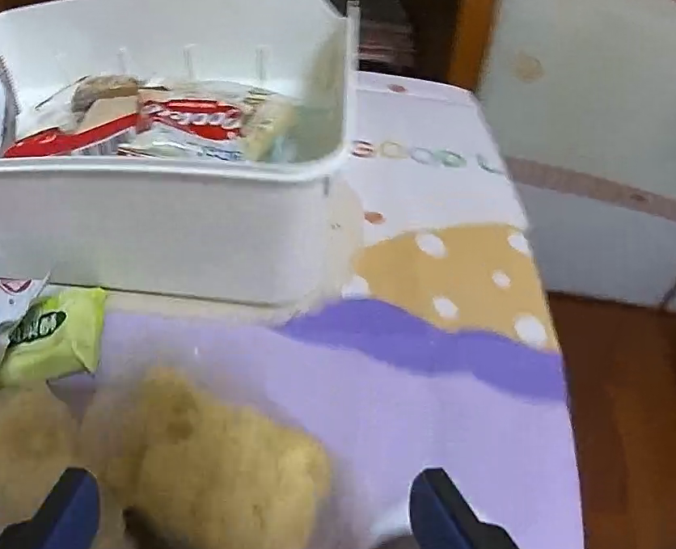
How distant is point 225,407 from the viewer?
17.3cm

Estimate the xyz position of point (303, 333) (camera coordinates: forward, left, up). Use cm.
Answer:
(22.9, 1.6, -2.7)

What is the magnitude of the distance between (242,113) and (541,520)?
25.2 cm

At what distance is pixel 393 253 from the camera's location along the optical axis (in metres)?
0.27

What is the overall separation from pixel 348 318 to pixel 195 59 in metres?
0.27

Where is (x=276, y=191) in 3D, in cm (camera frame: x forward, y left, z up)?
(17.2, 2.1, 3.0)

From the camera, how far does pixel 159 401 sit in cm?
16.8

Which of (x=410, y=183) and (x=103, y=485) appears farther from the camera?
(x=410, y=183)

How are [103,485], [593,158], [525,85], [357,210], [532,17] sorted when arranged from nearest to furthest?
[103,485], [357,210], [532,17], [525,85], [593,158]

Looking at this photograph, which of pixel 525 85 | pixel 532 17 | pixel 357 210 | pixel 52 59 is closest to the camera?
pixel 357 210

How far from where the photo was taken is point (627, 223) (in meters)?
1.01

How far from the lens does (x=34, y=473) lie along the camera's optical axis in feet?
0.45

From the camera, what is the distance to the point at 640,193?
0.94m

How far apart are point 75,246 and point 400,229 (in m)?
0.17

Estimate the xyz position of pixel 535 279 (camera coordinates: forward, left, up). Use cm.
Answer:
(27.1, -11.5, 0.0)

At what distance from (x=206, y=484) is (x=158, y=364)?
0.08 metres

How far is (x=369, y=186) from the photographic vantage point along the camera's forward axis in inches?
12.12

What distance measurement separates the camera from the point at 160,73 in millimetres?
378

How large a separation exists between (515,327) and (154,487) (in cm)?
18.9

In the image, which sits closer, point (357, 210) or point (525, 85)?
point (357, 210)

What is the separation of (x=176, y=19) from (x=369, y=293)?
0.893ft

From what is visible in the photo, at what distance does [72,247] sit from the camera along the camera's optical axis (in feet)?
0.67

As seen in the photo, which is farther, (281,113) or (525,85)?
(525,85)
